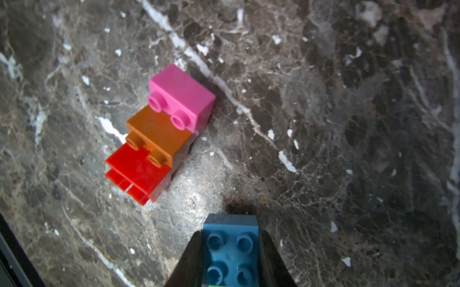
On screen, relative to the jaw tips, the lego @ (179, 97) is higher.
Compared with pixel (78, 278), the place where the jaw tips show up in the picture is higher.
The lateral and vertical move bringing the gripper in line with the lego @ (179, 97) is 2.6cm left and 7.2cm up.
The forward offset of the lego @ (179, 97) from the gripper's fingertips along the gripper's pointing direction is 2.5cm.
